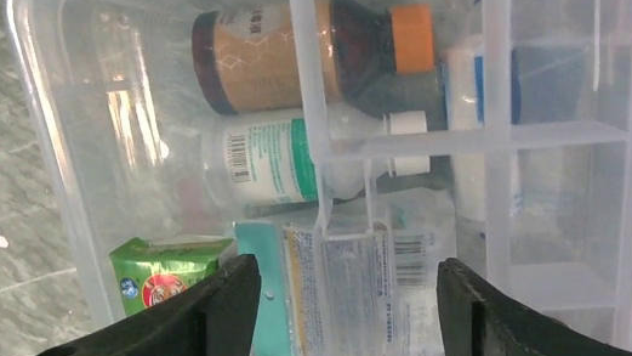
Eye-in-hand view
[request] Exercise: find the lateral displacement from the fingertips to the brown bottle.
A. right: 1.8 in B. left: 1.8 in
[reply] B.
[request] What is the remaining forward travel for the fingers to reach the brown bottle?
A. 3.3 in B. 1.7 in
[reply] A.
